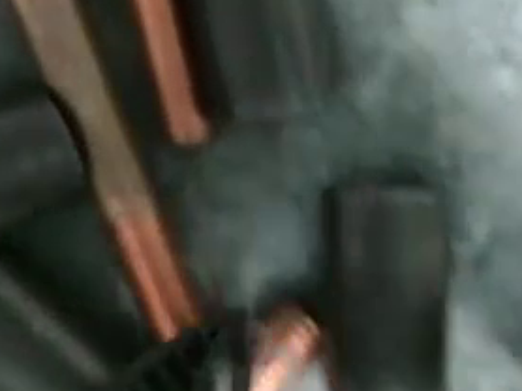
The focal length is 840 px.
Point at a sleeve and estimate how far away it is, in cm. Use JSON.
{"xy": [385, 271], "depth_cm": 11.4}
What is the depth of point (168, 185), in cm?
12.3
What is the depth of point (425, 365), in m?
0.117
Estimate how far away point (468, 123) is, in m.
0.123
